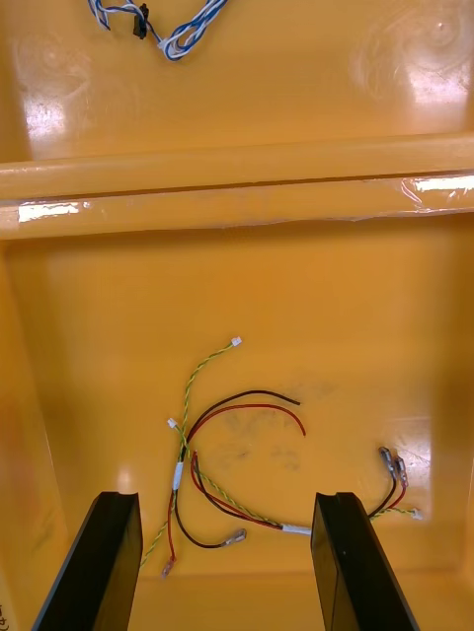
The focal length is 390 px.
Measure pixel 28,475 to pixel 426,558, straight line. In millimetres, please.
298
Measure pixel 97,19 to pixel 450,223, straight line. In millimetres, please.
226
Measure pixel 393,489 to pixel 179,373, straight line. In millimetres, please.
177
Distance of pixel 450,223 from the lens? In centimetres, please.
23
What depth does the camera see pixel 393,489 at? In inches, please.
11
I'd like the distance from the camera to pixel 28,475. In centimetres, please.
25
